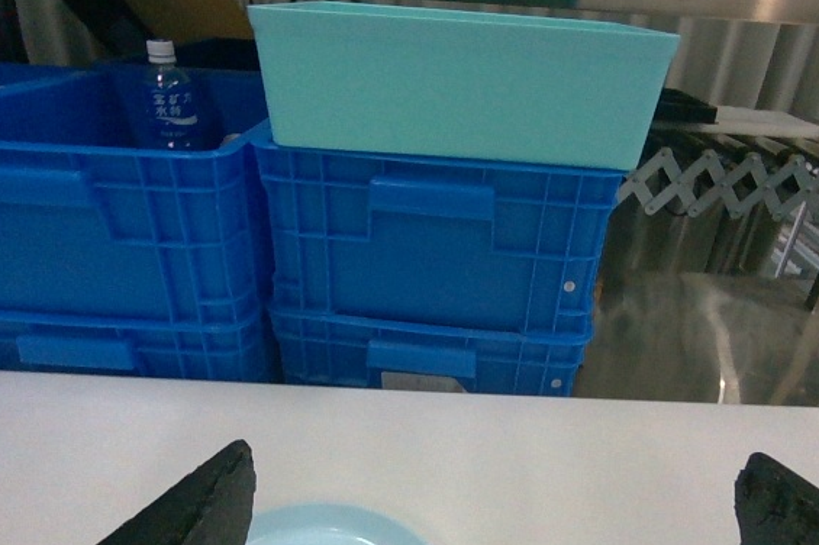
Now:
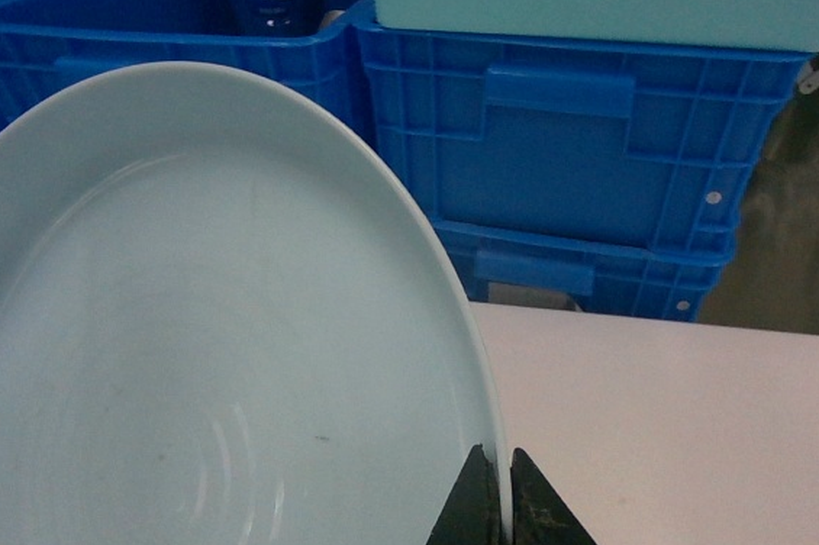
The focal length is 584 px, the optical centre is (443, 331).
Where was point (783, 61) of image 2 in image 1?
[606, 176]
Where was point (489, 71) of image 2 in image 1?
[372, 182]
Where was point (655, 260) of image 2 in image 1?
[528, 342]
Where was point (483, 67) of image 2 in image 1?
[367, 179]
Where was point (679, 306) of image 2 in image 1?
[553, 384]
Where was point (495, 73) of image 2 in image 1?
[377, 184]
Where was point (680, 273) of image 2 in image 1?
[550, 353]
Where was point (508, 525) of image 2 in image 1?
on the gripper
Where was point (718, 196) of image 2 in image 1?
[572, 285]
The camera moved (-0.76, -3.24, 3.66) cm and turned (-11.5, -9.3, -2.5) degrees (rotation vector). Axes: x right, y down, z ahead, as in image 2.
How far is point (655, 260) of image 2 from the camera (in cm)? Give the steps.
Match in image 1: (528, 342)
Lens distortion: small
Corrected for the turn = (528, 342) rotated by (11.5, 9.3, 2.5) degrees = (633, 228)
Parallax in y = 228 - 260 = -32 px
Pixels from centre = 228 - 331 = -103 px
Depth = (focal length · move down - pixels from centre · move ahead) / parallax = (584 · (-3.24) - (-103) · 3.66) / (-32) = (-1892.16 - (-376.98)) / (-32) = -1515.18 / (-32) = 47.3 cm
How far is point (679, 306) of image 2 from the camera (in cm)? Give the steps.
Match in image 1: (553, 384)
Lens distortion: small
Corrected for the turn = (553, 384) rotated by (11.5, 9.3, 2.5) degrees = (656, 273)
Parallax in y = 273 - 306 = -33 px
Pixels from centre = 273 - 331 = -58 px
Depth = (focal length · move down - pixels from centre · move ahead) / parallax = (584 · (-3.24) - (-58) · 3.66) / (-33) = (-1892.16 - (-212.28)) / (-33) = -1679.88 / (-33) = 50.9 cm
